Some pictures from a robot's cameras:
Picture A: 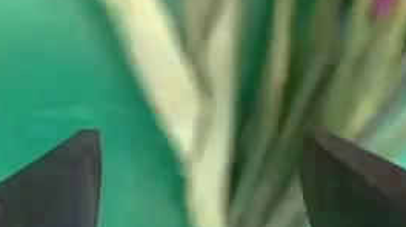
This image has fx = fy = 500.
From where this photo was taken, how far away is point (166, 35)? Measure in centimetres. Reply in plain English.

Along the camera's viewing axis, point (166, 35) is 13.3 cm out.

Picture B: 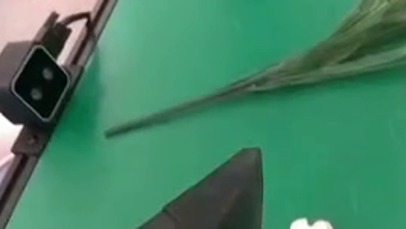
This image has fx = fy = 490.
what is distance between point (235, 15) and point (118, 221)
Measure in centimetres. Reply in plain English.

The distance of point (235, 15) from point (118, 221) is about 19.2 cm.

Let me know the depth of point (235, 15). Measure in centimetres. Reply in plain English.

Point (235, 15) has a depth from the camera of 41.9 cm.

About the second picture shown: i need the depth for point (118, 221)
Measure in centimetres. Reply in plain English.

Point (118, 221) lies at roughly 33.9 cm from the camera.

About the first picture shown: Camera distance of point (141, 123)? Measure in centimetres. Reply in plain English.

From the lens, point (141, 123) is about 15.6 cm away.

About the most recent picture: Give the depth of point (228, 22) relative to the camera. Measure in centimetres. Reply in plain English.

The range from the camera to point (228, 22) is 41.6 cm.

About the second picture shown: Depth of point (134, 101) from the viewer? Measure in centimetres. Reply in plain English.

Looking through the camera, point (134, 101) is about 39.5 cm away.

